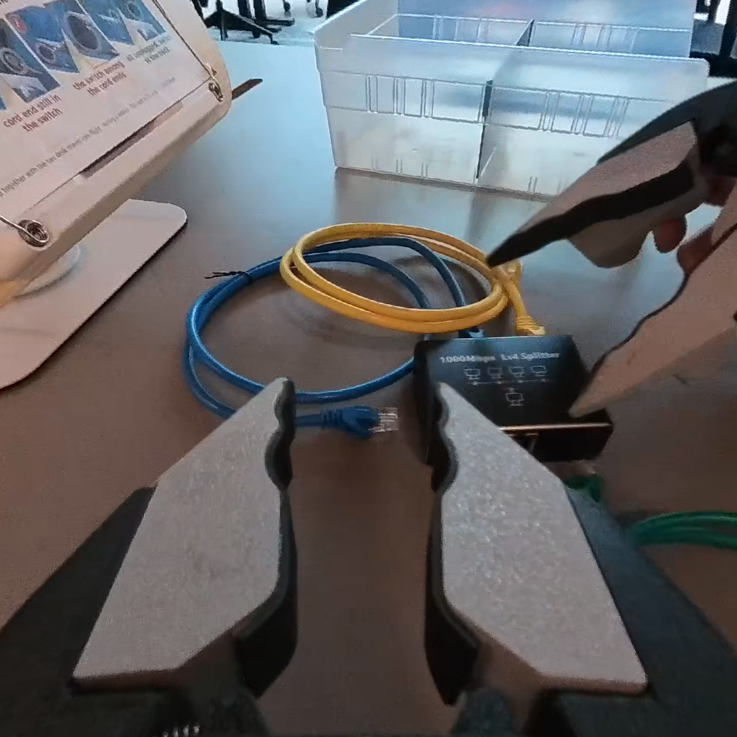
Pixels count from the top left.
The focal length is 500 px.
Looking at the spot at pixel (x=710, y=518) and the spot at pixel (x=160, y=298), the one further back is the spot at pixel (x=160, y=298).
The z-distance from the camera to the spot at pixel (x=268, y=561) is three inches.
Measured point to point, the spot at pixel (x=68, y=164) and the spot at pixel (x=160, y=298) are four inches apart.
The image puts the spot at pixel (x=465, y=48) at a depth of fifteen inches.
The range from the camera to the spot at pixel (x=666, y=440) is ten inches.
